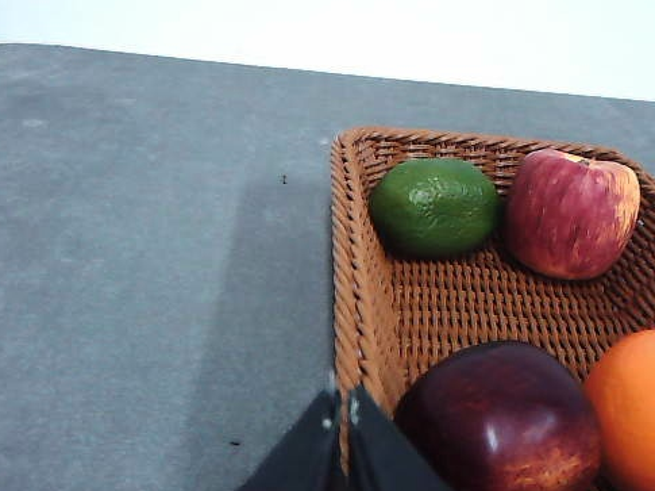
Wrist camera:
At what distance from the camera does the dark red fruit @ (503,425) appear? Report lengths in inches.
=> ~7.4in
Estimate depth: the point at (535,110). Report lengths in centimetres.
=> ~66.7cm
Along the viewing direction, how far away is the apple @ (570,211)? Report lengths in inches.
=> ~12.7in
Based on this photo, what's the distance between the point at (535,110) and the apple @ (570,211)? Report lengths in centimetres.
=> ~38.0cm
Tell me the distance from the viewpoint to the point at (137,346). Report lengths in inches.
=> ~11.9in
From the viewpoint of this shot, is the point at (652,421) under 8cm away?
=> No
